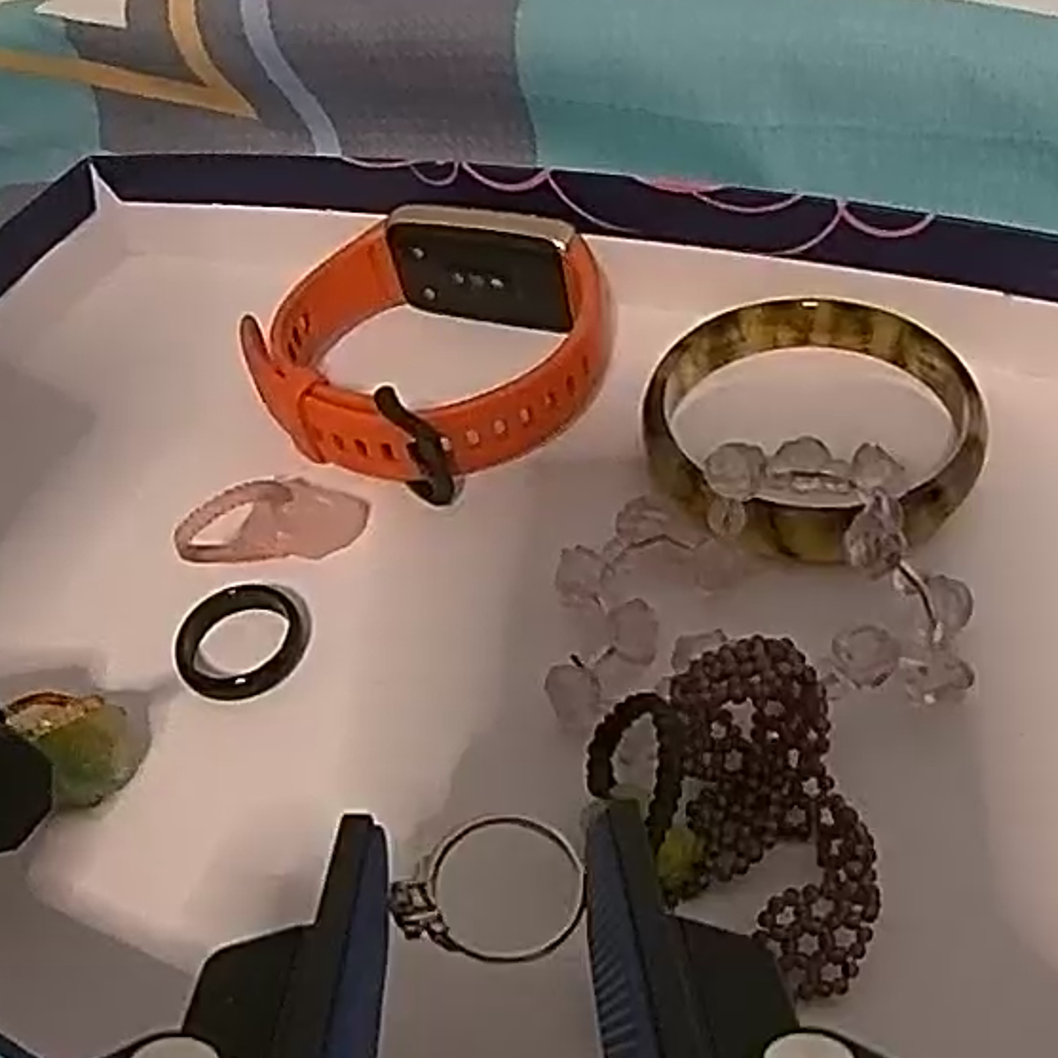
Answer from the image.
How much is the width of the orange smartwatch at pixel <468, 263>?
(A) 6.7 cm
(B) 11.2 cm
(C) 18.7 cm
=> A
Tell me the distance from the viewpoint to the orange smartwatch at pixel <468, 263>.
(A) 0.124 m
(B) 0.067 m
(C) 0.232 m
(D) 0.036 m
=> C
